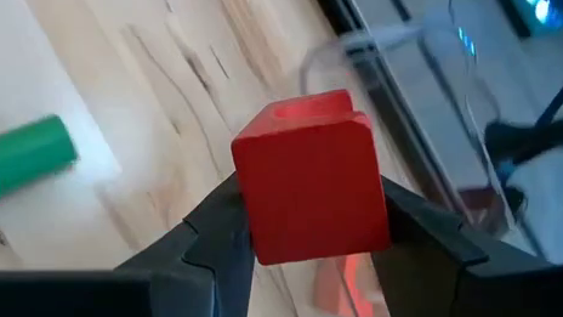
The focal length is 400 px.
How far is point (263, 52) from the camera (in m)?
0.332
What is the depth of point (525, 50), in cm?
234.0
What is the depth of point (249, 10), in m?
0.336
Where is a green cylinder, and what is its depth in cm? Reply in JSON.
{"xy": [5, 163], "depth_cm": 19.6}
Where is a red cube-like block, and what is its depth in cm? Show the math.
Location: (312, 192)
Edge pixels: (242, 192), (378, 165)
Size in pixels = √((378 − 242)² + (192 − 165)²) = 139 px
True size ≈ 2.9 cm
Depth = focal length × true size / size in pixels = 400 × 2.9 / 139 = 8.3 cm
